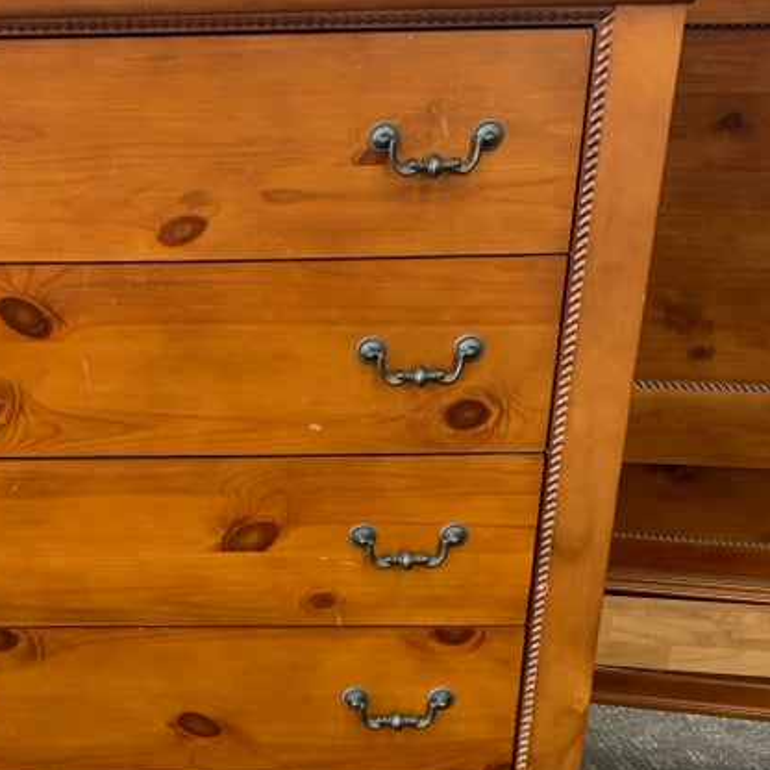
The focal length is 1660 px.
| the dark metal hardware located at (435,161) tip-to-tip length | 11cm |
